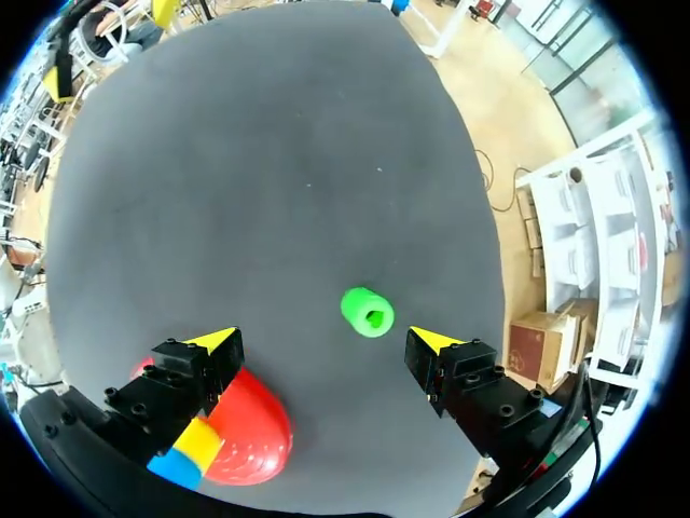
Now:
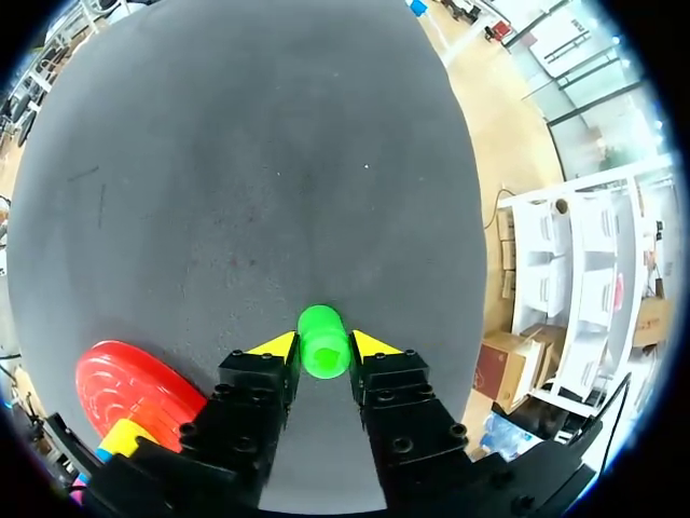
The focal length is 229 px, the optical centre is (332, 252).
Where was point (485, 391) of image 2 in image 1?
[526, 373]
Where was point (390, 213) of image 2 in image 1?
[402, 205]
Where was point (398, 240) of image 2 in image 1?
[412, 227]
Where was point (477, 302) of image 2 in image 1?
[493, 275]
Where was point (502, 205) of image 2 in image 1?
[520, 184]
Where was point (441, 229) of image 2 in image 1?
[450, 212]
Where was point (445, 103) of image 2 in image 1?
[437, 98]
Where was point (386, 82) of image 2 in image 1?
[381, 90]
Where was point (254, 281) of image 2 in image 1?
[295, 277]
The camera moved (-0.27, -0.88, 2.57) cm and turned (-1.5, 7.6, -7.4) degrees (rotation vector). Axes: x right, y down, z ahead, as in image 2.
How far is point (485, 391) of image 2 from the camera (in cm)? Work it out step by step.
Match in image 1: (526, 373)
Lens distortion: too large to triangulate
Estimated depth ≈ 85.2 cm
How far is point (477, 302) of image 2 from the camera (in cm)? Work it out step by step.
Match in image 1: (493, 275)
Lens distortion: too large to triangulate
Estimated depth ≈ 16.1 cm
